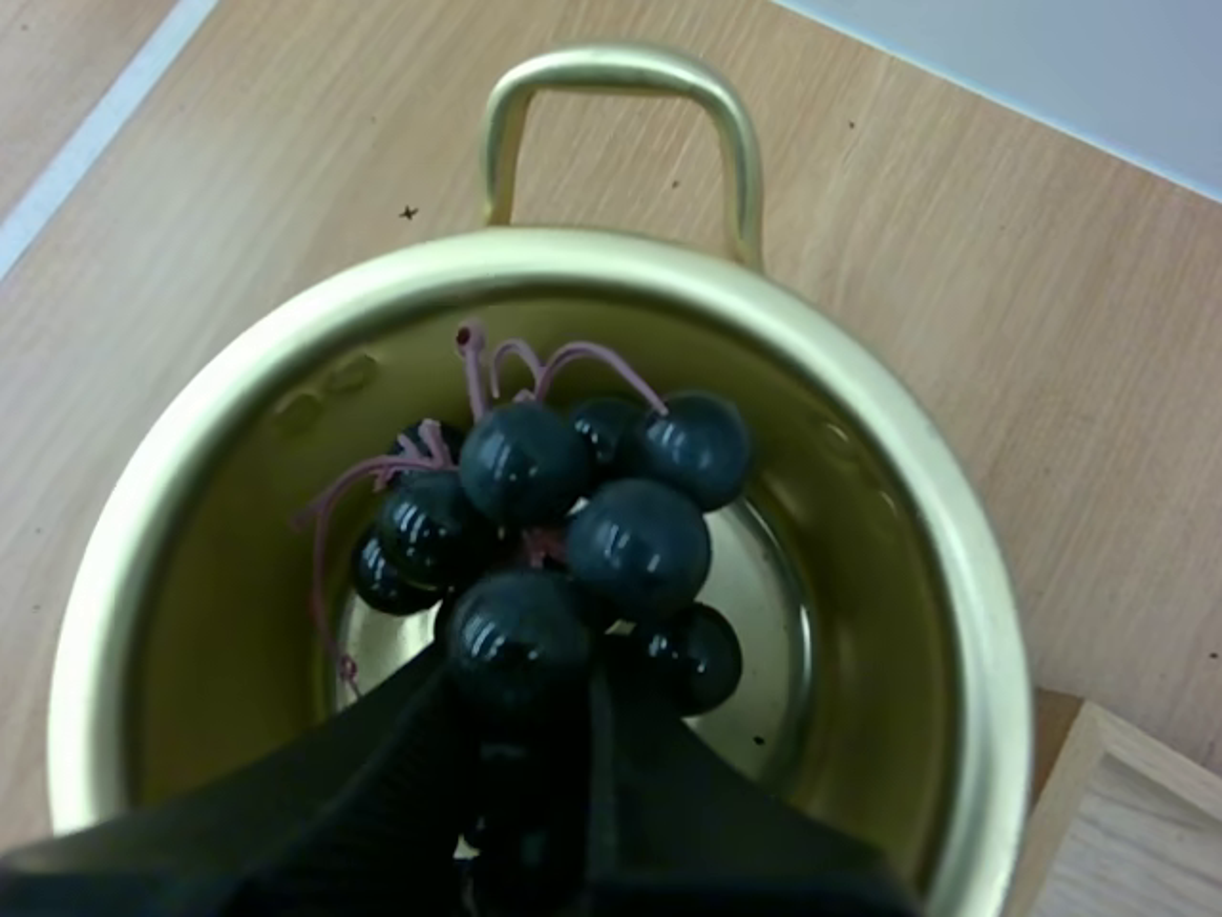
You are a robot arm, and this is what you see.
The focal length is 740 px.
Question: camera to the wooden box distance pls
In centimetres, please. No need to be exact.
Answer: 17 cm.

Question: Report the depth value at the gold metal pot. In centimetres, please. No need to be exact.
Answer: 15 cm.

